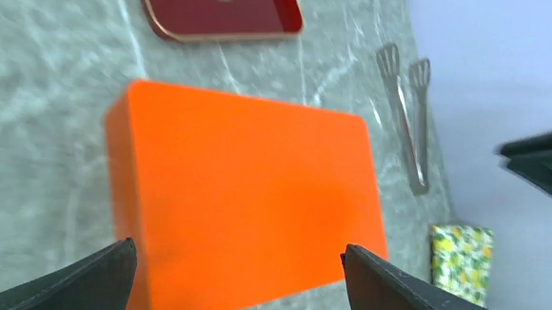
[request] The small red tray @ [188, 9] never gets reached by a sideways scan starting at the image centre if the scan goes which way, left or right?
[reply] right
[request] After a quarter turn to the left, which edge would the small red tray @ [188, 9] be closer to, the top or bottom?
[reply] bottom
